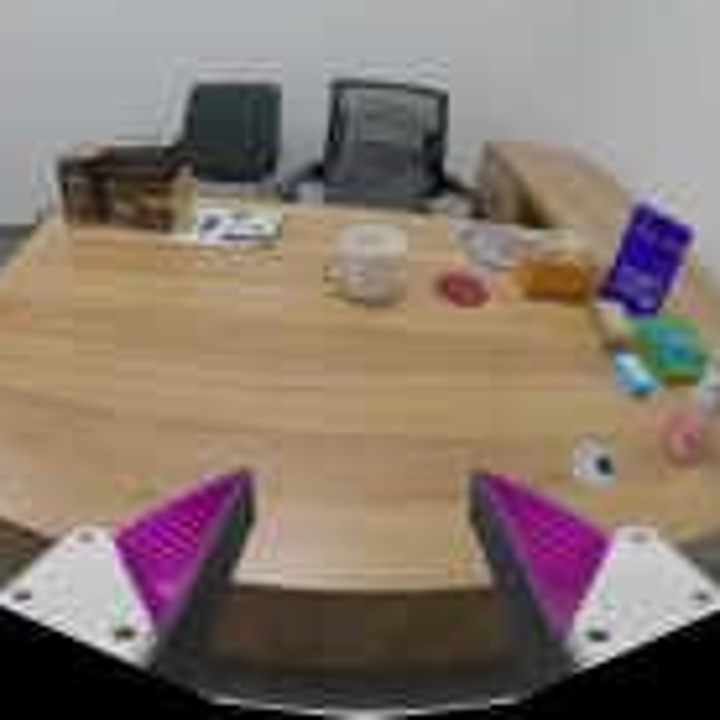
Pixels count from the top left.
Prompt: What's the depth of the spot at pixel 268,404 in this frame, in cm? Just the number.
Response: 51.8

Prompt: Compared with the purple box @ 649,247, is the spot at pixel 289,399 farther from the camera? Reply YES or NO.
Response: NO

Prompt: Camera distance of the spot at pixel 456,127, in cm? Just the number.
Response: 178.6

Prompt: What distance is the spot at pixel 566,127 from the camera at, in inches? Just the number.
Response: 66.4

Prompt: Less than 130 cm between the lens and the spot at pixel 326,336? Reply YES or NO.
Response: YES

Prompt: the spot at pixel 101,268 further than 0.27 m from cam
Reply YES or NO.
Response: YES

